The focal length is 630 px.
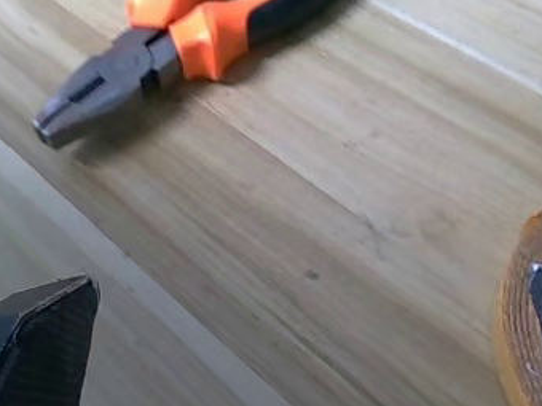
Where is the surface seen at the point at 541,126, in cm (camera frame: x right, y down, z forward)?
(9.0, -2.5, 21.3)

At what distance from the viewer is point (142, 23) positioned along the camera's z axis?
0.23 m

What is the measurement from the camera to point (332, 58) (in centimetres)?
23.7

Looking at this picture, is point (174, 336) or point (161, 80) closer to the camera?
point (174, 336)

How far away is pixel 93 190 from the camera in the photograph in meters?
0.20

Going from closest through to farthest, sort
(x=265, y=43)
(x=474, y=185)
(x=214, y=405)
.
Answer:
(x=214, y=405), (x=474, y=185), (x=265, y=43)

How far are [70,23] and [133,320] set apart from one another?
0.459 feet

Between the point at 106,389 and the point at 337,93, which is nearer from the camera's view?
the point at 106,389

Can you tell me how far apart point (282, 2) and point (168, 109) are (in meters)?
0.06

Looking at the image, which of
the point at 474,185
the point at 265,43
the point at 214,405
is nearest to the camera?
the point at 214,405

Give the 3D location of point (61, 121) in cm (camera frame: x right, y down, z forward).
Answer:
(-6.9, -2.7, 20.6)

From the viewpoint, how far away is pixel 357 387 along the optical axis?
0.533 feet

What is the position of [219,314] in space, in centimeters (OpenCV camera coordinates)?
(-1.5, 3.2, 17.7)

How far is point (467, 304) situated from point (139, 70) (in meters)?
0.13

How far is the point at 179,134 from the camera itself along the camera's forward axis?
21.7 centimetres

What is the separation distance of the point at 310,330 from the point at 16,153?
4.74 inches

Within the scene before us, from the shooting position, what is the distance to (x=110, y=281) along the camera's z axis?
0.607 ft

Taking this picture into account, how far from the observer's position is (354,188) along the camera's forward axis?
0.20m

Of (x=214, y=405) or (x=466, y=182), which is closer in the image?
(x=214, y=405)

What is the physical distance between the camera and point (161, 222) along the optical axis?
0.20 meters

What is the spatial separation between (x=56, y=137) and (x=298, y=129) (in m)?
0.08

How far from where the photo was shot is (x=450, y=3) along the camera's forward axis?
254 millimetres

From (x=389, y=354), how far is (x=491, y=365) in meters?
0.03
